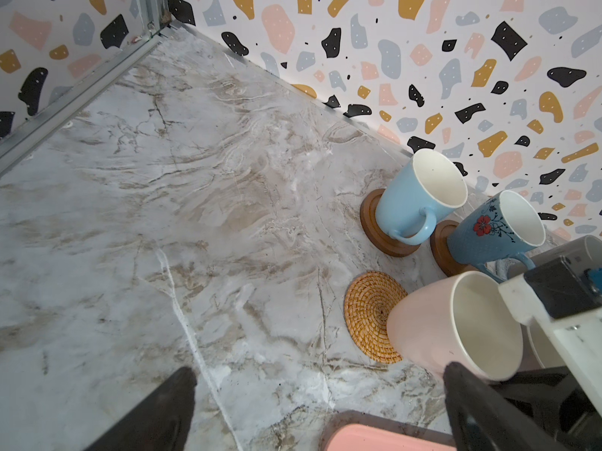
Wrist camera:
How far must you still advance to be level with the rattan coaster located at x=367, y=312? Answer in a sentence.
The forward distance from the fingertips along the gripper's axis to the rattan coaster located at x=367, y=312 is 17.7 cm.

What is the distance between the camera and the pink mug located at x=422, y=332? Answer in a sentence.
Measured from the camera, the pink mug located at x=422, y=332 is 21.9 cm away.

With respect to the gripper, is the rattan coaster located at x=367, y=312 located on the left or on the right? Answer in a sentence.
The rattan coaster located at x=367, y=312 lies to the gripper's right.

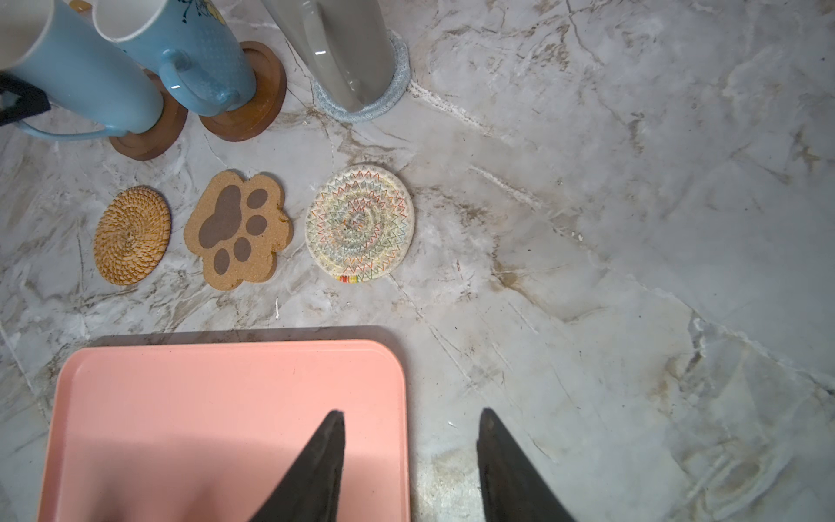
How far must you still advance to be level with the grey-blue coaster located at x=398, y=85? Answer in a sentence.
The forward distance from the fingertips along the gripper's axis to the grey-blue coaster located at x=398, y=85 is 26.1 cm.

What is the distance between the camera and the brown wooden coaster located at x=149, y=132? Answer in a sentence.
Measured from the camera, the brown wooden coaster located at x=149, y=132 is 34.4 cm away.

With respect to the gripper, is the brown wooden coaster located at x=149, y=132 located on the left or on the right? Answer in a sentence.
The brown wooden coaster located at x=149, y=132 lies to the gripper's left.

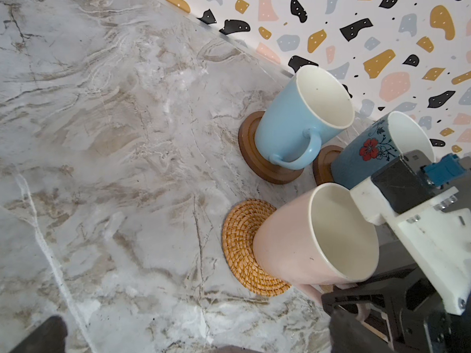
How far must you still advance to be level with the blue mug located at x=287, y=120? Answer in a sentence.
The forward distance from the fingertips along the gripper's axis to the blue mug located at x=287, y=120 is 23.6 cm.

What is the distance between the camera and the rattan coaster located at x=236, y=245? Answer in a sentence.
Measured from the camera, the rattan coaster located at x=236, y=245 is 30.4 cm away.

With respect to the gripper, is the pink mug located at x=287, y=241 located on the left or on the right? Answer in a sentence.
The pink mug located at x=287, y=241 lies to the gripper's right.

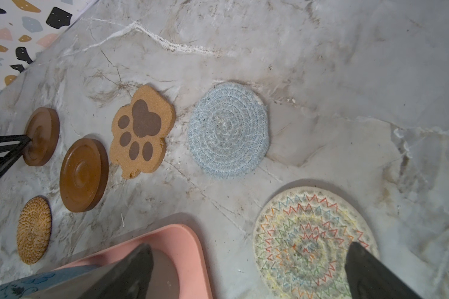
How far must you still advance to be level with the patterned coaster located at x=308, y=250? Answer in a sentence.
The forward distance from the fingertips along the gripper's axis to the patterned coaster located at x=308, y=250 is 5.8 cm.

With respect to the gripper, is the patterned coaster located at x=308, y=250 located on the left or on the right? Answer in a sentence.
The patterned coaster located at x=308, y=250 lies to the gripper's right.

